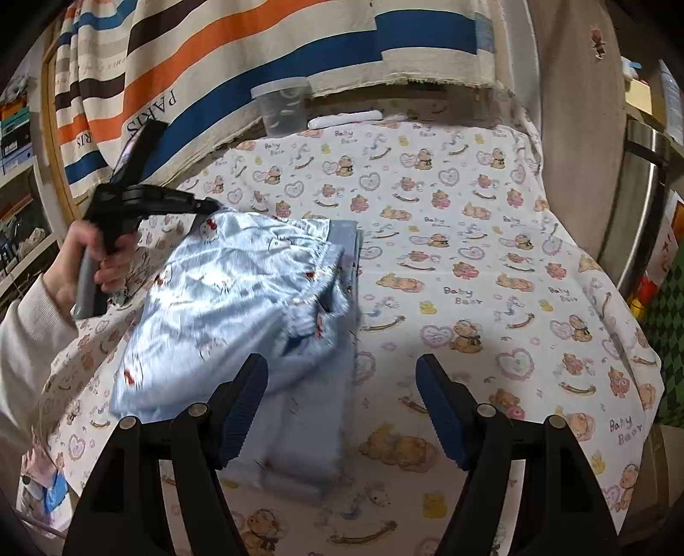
Am I right that point (x=232, y=109) is closer to the camera than point (x=456, y=82), or not?
A: No
B: Yes
A: No
What distance is point (x=137, y=188) from the camera at?
A: 178 mm
B: 94 mm
A: 178 mm
Depth reading at point (x=519, y=427)?
A: 279 mm
B: 133 mm
C: 64 mm
D: 583 mm
C: 64 mm
For point (x=304, y=159) and point (x=470, y=439), which is farther from the camera?
A: point (x=470, y=439)
B: point (x=304, y=159)
B: point (x=304, y=159)
How far back from the lens is point (x=408, y=92)?
A: 908 mm
B: 413 mm
B: 413 mm
how far is point (x=470, y=439) from point (x=456, y=82) in real life
A: 396 mm
B: 249 mm
C: 631 mm
A: 396 mm
